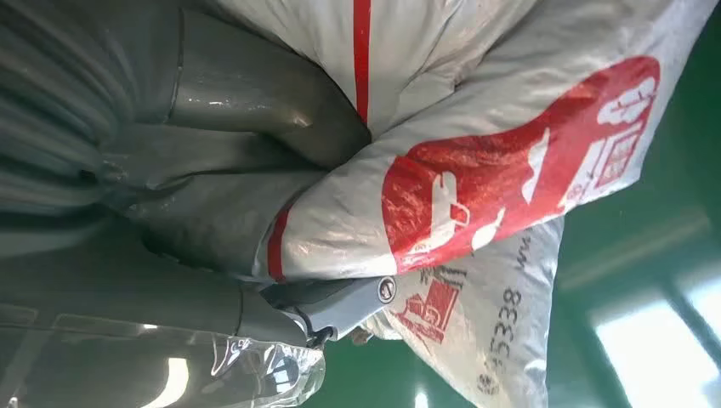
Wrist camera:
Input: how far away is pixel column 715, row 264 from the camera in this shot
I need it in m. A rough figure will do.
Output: 0.17 metres
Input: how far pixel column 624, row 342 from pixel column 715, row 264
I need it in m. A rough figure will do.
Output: 0.06 metres
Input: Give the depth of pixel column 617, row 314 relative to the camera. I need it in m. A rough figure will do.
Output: 0.19 metres
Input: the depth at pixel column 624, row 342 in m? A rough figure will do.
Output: 0.19 metres
